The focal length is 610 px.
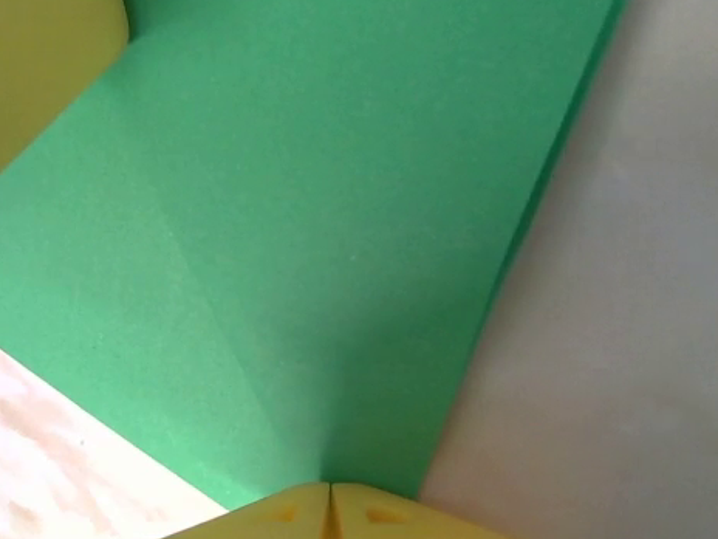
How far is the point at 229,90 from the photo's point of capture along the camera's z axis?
0.245ft

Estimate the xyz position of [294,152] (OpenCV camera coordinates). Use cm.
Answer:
(-0.8, -1.4, 7.4)

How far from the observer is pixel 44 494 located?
0.132 m

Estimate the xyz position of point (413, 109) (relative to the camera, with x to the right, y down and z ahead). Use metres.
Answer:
(0.006, -0.017, 0.065)

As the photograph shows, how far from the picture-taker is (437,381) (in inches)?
2.97

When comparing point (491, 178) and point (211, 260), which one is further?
point (211, 260)

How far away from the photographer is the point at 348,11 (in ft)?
0.213

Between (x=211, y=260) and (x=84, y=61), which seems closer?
(x=84, y=61)

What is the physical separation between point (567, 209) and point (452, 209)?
12 millimetres

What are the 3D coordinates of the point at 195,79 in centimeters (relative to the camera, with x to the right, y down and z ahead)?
(-2.1, -2.4, 7.7)

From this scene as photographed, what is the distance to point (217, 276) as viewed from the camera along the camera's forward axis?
86 mm

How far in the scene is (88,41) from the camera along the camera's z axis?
0.065 meters

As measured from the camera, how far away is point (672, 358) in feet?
0.208

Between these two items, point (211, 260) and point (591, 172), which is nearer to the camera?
point (591, 172)

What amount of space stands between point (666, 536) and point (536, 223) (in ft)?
0.127

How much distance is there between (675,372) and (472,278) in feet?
0.075

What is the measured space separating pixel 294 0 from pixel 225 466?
2.80 inches

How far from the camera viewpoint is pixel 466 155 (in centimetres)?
6.5

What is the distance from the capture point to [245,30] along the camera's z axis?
0.071 meters

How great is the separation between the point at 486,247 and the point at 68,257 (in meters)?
0.072

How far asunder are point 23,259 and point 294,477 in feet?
0.206
